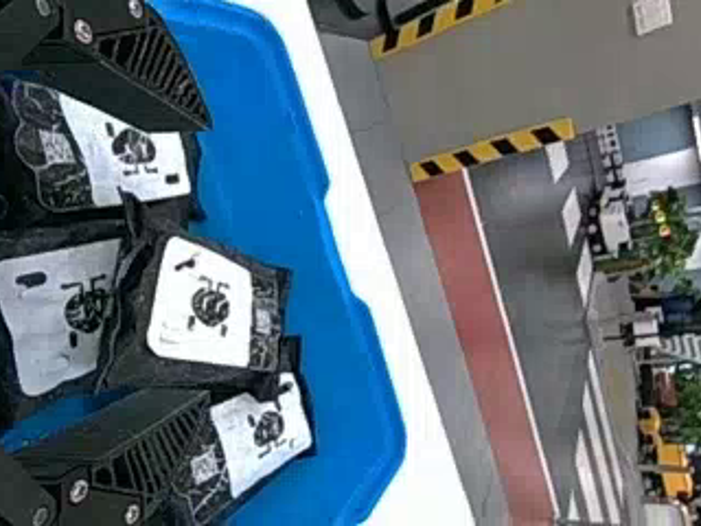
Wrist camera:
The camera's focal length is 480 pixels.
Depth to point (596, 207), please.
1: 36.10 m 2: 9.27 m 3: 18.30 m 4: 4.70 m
2
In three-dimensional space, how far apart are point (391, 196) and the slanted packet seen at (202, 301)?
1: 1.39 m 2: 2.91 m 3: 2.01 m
3
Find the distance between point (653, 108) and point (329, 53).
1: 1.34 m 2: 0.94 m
1
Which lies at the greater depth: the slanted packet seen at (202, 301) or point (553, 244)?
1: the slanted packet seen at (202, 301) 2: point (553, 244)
2
